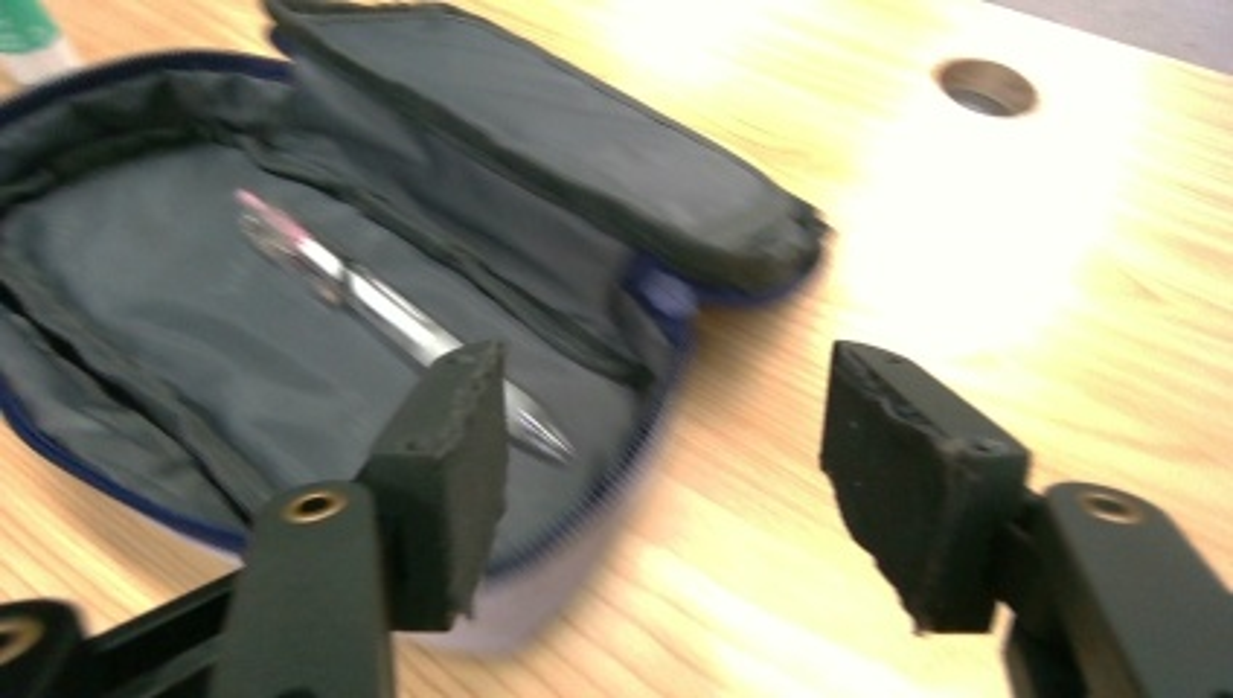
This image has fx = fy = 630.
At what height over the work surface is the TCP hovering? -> The drop is 7.3cm.
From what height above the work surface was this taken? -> It's 16.9cm up.
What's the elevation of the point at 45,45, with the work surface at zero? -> It's 1.6cm up.
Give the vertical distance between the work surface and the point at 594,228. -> Its height is 4.4cm.
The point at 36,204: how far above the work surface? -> It's 2.3cm up.
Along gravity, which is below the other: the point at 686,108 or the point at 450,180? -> It's the point at 686,108.
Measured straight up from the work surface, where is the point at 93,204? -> It's 1.9cm up.
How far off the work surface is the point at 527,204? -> Its height is 3.9cm.
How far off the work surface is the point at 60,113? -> Its height is 4.1cm.
